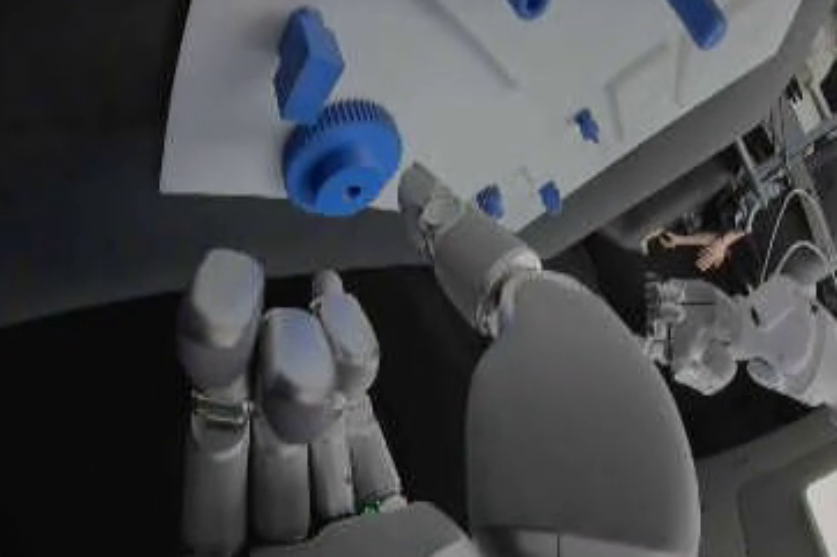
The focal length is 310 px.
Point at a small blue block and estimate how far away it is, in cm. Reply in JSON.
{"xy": [308, 58], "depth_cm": 7.1}
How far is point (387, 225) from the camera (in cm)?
25.3
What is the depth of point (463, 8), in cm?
9.6
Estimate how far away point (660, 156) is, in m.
0.355
